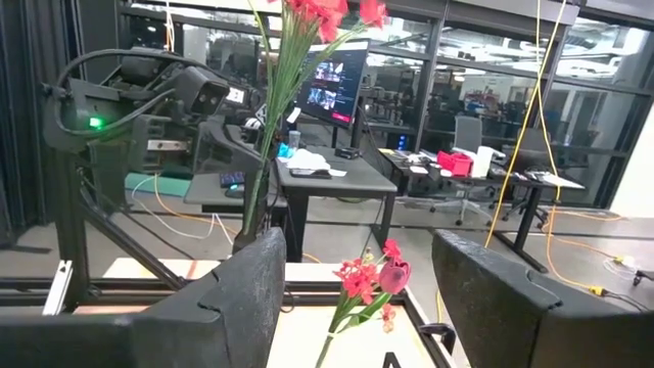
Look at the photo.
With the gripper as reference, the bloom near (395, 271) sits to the right.
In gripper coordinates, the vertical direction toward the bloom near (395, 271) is down.
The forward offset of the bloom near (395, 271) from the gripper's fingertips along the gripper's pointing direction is 258 mm.
